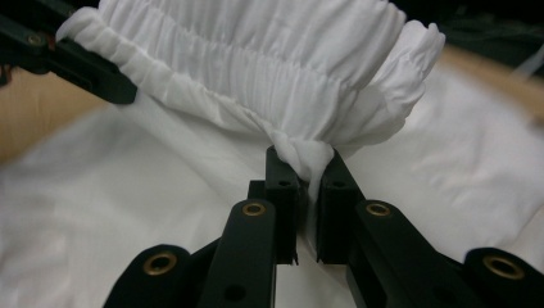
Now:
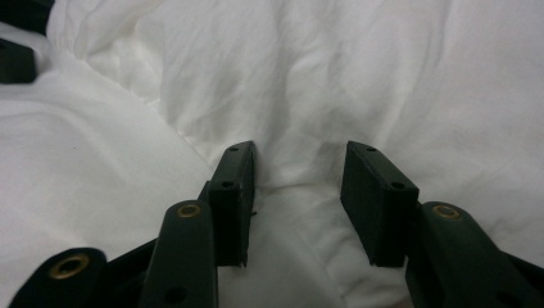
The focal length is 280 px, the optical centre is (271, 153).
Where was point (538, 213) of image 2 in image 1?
out of view
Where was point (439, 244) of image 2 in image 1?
on the gripper
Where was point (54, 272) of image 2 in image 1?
on the gripper
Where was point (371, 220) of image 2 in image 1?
on the gripper
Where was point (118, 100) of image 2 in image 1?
[192, 202]
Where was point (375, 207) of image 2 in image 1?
on the gripper
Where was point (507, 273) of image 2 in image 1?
on the gripper
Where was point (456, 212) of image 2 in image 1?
on the gripper
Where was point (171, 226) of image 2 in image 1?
on the gripper
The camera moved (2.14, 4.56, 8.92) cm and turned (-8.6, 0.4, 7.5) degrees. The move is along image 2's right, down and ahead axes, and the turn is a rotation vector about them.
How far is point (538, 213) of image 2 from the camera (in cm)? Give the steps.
Same point in image 1: out of view, so can't triangulate
Estimated depth ≈ 9.0 cm
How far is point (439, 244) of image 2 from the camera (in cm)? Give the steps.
Same point in image 1: it moves with the camera, so can't triangulate
Estimated depth ≈ 5.8 cm
